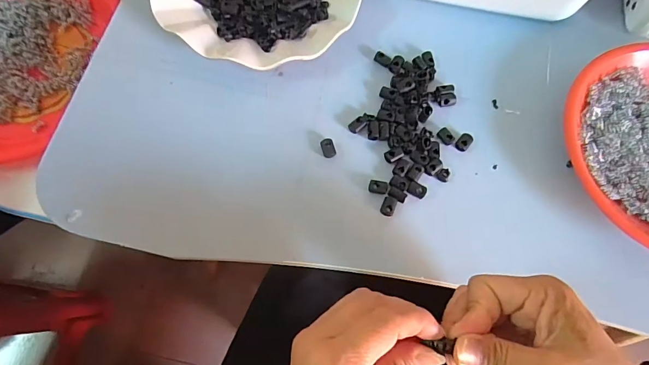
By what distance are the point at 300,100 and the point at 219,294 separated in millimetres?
724

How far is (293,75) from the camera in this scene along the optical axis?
35.1 cm

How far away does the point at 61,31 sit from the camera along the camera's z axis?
416 millimetres

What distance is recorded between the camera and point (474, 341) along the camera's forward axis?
22.1 centimetres

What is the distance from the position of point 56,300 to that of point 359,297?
32.93 inches

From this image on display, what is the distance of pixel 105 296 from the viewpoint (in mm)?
865

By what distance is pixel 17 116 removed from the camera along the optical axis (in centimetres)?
38.7

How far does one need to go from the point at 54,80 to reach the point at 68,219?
191mm

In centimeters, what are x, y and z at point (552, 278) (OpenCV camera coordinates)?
(13.8, 5.8, 23.7)

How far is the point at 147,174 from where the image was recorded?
1.035 feet

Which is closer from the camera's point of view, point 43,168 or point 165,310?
point 43,168

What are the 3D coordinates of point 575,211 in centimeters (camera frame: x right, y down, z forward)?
(20.4, 2.4, 31.9)

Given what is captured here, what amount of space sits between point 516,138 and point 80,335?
90.0 cm

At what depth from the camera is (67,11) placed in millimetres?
422

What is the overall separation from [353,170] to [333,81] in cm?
8.8

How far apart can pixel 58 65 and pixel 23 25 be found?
0.171ft

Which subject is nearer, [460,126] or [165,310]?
[460,126]

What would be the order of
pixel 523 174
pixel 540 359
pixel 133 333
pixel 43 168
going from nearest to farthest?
pixel 540 359
pixel 43 168
pixel 523 174
pixel 133 333

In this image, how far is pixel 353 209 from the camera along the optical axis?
12.64 inches

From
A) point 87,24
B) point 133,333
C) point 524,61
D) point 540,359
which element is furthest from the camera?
point 133,333

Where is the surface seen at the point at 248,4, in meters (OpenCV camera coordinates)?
(-0.068, -0.160, 0.351)

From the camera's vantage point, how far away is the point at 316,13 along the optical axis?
34.9 centimetres

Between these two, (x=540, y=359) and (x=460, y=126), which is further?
(x=460, y=126)
